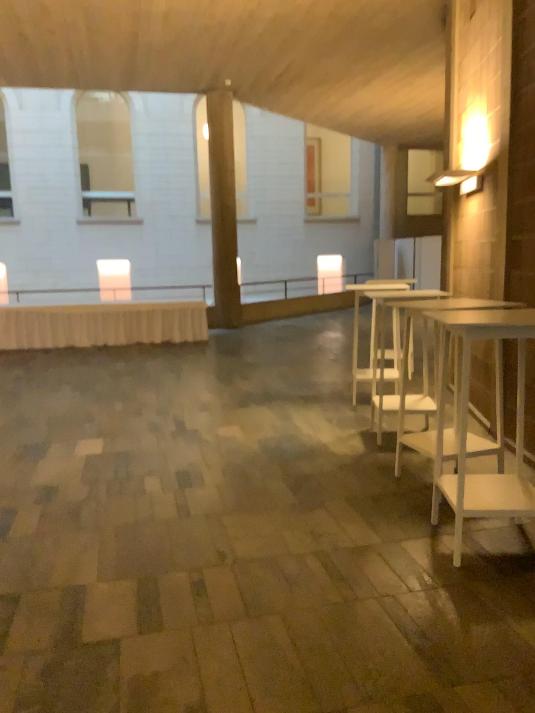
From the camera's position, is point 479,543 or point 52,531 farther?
point 52,531

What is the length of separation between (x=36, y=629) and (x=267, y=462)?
215 centimetres

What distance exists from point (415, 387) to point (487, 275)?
50.5 inches

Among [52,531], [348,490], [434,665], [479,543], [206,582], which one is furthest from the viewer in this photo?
[348,490]

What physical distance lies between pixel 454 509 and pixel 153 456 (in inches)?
92.7

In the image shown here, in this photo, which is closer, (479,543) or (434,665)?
(434,665)

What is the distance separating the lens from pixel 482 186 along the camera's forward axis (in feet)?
15.2

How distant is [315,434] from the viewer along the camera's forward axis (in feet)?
16.2

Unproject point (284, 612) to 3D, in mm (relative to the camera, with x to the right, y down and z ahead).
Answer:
(75, 1108, 2514)

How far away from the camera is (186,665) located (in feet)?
7.25

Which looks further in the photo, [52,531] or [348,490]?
[348,490]

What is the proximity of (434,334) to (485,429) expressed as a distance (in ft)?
2.98

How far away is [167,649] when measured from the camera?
2.31 meters

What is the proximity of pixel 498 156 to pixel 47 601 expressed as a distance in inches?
163

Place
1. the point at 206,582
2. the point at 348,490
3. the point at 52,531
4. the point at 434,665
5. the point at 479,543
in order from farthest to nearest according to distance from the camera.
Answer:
1. the point at 348,490
2. the point at 52,531
3. the point at 479,543
4. the point at 206,582
5. the point at 434,665

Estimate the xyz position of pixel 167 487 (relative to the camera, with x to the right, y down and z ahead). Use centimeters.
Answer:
(-65, 90, 390)

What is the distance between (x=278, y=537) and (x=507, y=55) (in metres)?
3.66

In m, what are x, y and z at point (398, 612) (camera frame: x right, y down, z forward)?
(0.55, 1.10, 2.50)

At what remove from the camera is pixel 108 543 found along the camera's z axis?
124 inches

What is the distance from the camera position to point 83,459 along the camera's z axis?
4.42 metres

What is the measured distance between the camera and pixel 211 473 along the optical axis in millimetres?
4148

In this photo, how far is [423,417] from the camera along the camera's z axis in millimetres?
3928

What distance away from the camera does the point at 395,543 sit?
3.10 meters
